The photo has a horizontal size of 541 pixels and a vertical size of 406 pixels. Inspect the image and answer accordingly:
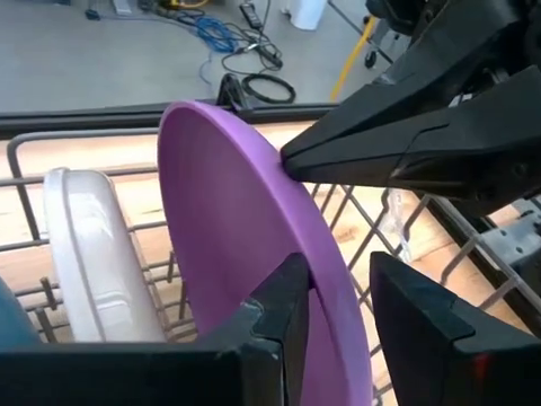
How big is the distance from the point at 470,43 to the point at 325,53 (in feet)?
10.044

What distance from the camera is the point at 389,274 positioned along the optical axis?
0.281ft

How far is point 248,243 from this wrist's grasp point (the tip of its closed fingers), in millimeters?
90

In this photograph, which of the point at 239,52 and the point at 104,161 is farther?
the point at 239,52

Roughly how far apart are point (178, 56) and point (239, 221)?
90.87 inches

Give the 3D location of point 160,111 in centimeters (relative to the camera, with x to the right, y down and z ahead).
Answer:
(-13.9, -11.7, 48.2)

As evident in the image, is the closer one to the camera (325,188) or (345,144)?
(345,144)

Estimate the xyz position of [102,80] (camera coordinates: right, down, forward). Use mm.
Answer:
(-832, -609, 1903)

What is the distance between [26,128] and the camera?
1.323 feet

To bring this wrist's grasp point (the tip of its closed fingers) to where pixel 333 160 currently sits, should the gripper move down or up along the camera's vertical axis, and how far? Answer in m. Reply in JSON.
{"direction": "up", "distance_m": 0.033}

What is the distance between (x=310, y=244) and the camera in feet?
0.343

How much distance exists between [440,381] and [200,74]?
231.7cm

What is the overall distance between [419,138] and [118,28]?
2.549m

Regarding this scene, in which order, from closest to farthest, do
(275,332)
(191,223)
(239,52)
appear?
(275,332)
(191,223)
(239,52)

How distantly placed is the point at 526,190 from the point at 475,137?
2.4 centimetres

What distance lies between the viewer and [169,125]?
7.39 inches

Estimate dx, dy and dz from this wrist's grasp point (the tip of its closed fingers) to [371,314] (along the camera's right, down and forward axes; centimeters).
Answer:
(8.5, 9.6, 26.4)

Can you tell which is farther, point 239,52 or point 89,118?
point 239,52

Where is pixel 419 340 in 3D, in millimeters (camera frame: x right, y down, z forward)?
(29, 26, 68)

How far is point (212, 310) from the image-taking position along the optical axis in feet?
0.792

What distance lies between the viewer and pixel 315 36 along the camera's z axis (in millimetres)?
3070

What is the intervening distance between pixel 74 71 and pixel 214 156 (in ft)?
6.655

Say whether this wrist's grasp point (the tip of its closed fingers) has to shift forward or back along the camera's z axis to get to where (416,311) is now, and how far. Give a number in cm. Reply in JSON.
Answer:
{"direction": "back", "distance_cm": 3.9}

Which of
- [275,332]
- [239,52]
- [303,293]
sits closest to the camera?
[275,332]

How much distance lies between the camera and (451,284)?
43.6cm

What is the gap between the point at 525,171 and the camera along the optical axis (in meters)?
0.099

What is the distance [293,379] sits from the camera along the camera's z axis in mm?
78
